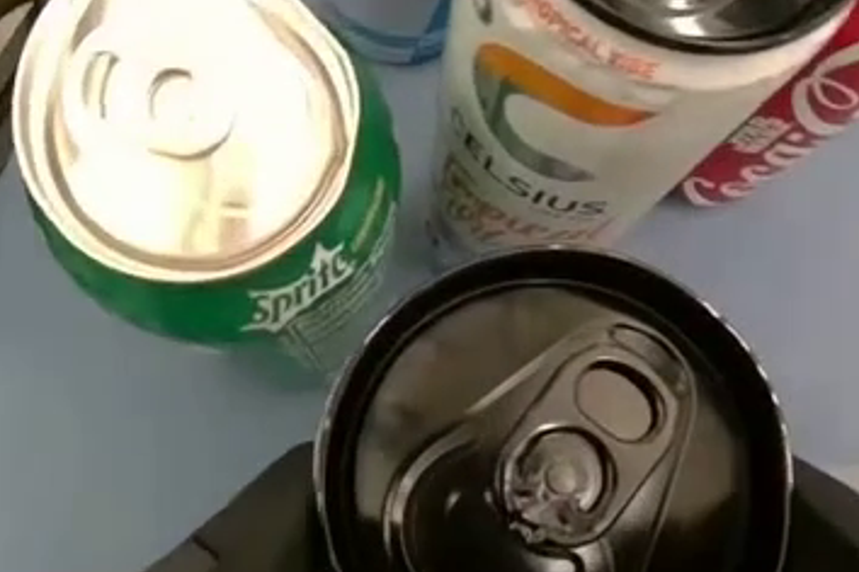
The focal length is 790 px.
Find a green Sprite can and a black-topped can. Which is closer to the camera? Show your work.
Green Sprite can: pixel (207, 139), depth ≈ 11.8 cm
Black-topped can: pixel (554, 488), depth ≈ 9.0 cm
Depths: 9.0 < 11.8
Closer to the camera: black-topped can
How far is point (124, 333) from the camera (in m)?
0.234
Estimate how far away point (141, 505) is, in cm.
22.7
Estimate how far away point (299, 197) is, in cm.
12.1
